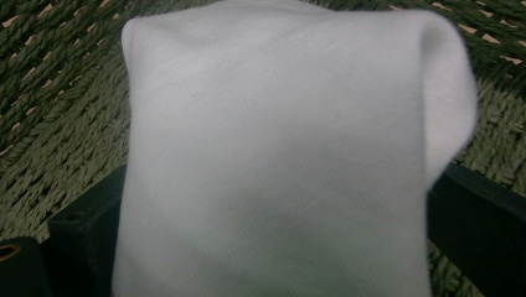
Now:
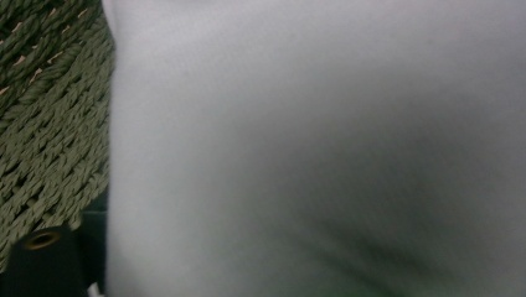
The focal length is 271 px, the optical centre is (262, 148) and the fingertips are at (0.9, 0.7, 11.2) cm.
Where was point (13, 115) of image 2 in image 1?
[37, 131]
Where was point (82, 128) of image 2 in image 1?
[100, 142]
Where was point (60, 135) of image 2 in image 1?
[80, 149]
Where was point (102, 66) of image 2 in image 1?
[117, 87]
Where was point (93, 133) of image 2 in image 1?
[110, 146]
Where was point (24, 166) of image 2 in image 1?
[48, 177]
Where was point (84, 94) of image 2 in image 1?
[102, 112]
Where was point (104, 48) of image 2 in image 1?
[119, 72]
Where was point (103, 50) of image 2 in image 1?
[118, 73]
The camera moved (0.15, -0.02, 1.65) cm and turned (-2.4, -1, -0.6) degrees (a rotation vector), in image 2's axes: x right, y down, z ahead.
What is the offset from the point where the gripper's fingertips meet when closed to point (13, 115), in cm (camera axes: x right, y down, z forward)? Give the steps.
Match in image 1: (37, 131)
Lens distortion: small
Without the rotation = (37, 131) rotated by (2.4, 1, 0.6) degrees = (44, 118)
Disparity in x = 44 − 13 = 31 px
Pixels from centre = 44 − 262 = -218 px
Depth = (focal length × move right − pixels from centre × move ahead) / disparity = (271 × 0.15 − (-218) × 1.65) / 31 = (40.65 − (-359.7)) / 31 = 400.35 / 31 = 12.9 cm
Right of the camera ≈ -12.0 cm
Down from the camera ≈ -1.6 cm
From the fingertips = (right, down, depth) − fingertips = (-12.0, -1.6, 12.9) − (0.9, 0.7, 11.2) = (-12.9, -2.3, 1.7) cm
Would the fingertips close on that exact spot? no
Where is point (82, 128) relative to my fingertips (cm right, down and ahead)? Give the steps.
Match in image 1: (100, 142)
Lens distortion: small
Without the rotation = (100, 142) rotated by (2.4, 1, 0.6) degrees = (106, 129)
Disparity in x = 106 − 82 = 24 px
Pixels from centre = 106 − 262 = -156 px
Depth = (focal length × move right − pixels from centre × move ahead) / disparity = (271 × 0.15 − (-156) × 1.65) / 24 = (40.65 − (-257.4)) / 24 = 298.05 / 24 = 12.4 cm
Right of the camera = (x − centre x) × depth / focal length = (82 − 262) × 12.4 / 271 = -8.2 cm
Down from the camera = (y − centre y) × depth / focal length = (128 − 148) × 12.4 / 271 = -0.9 cm
From the fingertips = (right, down, depth) − fingertips = (-8.2, -0.9, 12.4) − (0.9, 0.7, 11.2) = (-9.1, -1.6, 1.2) cm
Would the fingertips close on that exact spot? no
